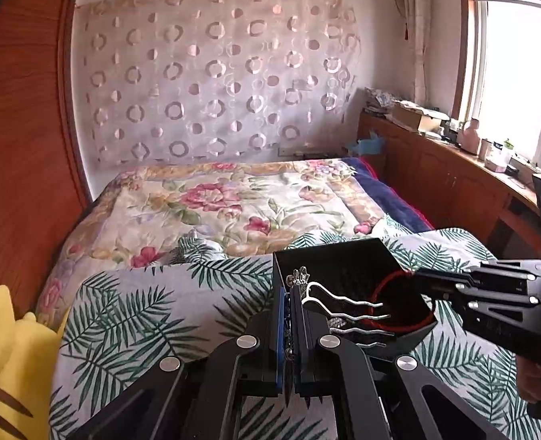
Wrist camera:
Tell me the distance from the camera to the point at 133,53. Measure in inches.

52.8

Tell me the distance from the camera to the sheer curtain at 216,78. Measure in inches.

64.4

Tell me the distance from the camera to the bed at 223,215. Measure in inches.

36.3

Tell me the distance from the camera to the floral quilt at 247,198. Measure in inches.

41.1

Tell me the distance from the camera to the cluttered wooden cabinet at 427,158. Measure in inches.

53.5

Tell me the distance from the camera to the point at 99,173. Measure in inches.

69.0

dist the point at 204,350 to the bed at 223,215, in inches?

28.9

